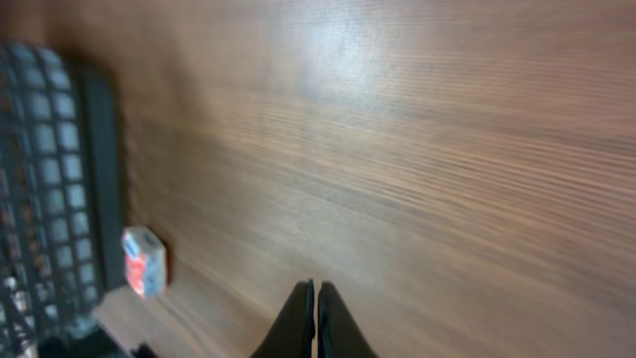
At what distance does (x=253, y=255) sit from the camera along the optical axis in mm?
290

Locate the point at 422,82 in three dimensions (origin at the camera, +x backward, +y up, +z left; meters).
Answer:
(-0.180, 0.053, -0.060)

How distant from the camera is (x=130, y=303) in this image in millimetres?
472

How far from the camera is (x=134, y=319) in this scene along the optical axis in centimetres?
47.4

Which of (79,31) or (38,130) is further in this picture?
(79,31)

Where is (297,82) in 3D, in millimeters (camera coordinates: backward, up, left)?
(-227, 67, 12)

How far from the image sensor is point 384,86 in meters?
0.193

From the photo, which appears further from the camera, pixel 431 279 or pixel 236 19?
pixel 236 19

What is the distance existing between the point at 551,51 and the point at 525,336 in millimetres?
147

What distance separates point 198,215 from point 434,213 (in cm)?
23.4

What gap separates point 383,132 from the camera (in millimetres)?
199

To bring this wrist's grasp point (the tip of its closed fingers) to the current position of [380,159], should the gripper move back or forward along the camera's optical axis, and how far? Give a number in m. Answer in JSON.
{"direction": "forward", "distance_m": 0.108}

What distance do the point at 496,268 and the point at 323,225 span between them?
0.371ft

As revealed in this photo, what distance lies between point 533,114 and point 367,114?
0.087 m

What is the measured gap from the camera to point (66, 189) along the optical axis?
363 mm

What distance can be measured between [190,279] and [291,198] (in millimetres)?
191

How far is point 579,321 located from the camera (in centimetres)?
15.9

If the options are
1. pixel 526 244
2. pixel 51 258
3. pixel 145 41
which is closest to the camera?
pixel 526 244

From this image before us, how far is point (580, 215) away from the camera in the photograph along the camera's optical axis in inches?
5.95

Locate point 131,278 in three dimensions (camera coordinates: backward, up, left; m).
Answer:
(-0.376, -0.119, 0.215)

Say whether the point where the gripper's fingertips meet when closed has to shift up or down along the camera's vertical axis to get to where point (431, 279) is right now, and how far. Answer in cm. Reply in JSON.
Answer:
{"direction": "down", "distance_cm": 2.8}

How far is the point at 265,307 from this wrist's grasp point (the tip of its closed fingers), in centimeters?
22.1

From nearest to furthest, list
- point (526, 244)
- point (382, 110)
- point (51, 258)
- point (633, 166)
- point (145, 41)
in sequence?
point (633, 166) < point (526, 244) < point (382, 110) < point (145, 41) < point (51, 258)

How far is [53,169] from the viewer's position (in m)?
0.346

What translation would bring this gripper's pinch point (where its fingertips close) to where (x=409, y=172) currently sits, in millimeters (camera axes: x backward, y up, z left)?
(-99, 38, -57)

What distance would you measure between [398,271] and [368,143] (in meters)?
0.086

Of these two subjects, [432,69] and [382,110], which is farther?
[382,110]
